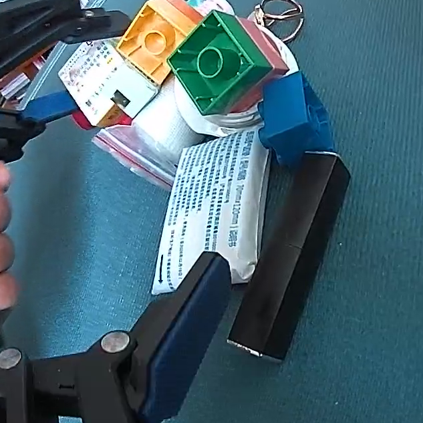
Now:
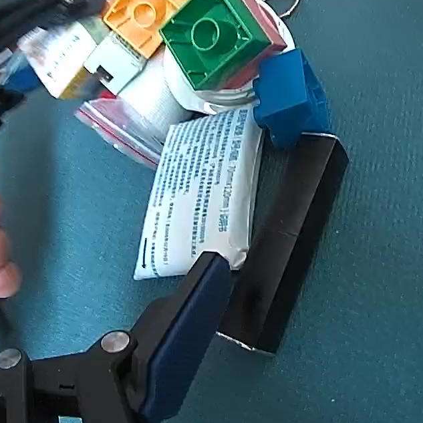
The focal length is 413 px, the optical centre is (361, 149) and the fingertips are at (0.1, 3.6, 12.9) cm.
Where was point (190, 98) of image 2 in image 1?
[201, 122]
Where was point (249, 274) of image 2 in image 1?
[257, 286]
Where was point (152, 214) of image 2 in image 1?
[168, 233]
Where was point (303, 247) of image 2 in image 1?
[308, 259]
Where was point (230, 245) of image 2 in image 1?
[239, 258]
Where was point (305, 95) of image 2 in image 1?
[306, 116]
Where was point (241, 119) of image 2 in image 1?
[248, 141]
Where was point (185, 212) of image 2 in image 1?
[198, 229]
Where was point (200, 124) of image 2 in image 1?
[211, 147]
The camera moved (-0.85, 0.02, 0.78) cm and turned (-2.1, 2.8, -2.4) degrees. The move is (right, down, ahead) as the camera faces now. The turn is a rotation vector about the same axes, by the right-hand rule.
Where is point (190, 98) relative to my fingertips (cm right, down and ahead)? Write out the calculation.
Match in image 1: (201, 122)
Lens distortion: too large to triangulate
Depth by eye ~ 17.9 cm
Right of the camera ~ -7.9 cm
Down from the camera ~ -2.4 cm
Offset = (right, down, depth) - fingertips = (-7.9, -2.4, 17.9) - (0.1, 3.6, 12.9) = (-8.0, -6.0, 5.0) cm
Would the fingertips close on that exact spot? no
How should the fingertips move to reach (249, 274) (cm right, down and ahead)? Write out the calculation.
Match in image 1: (257, 286)
Lens distortion: significant, but it mostly cancels in the depth
With the camera's turn undone = (257, 286) rotated by (2.1, -2.8, 2.4) degrees = (231, 266)
Disparity in x = 231 - 249 = -18 px
Pixels from centre = 231 - 361 = -130 px
Depth = (focal length * move right - pixels from centre * move ahead) / disparity = (413 * (-0.85) - (-130) * 0.78) / (-18) = (-351.05 - (-101.4)) / (-18) = -249.65 / (-18) = 13.9 cm
Right of the camera ~ -4.0 cm
Down from the camera ~ 4.5 cm
Offset = (right, down, depth) - fingertips = (-4.0, 4.5, 13.9) - (0.1, 3.6, 12.9) = (-4.1, 0.9, 1.0) cm
Would the fingertips close on that exact spot? maybe
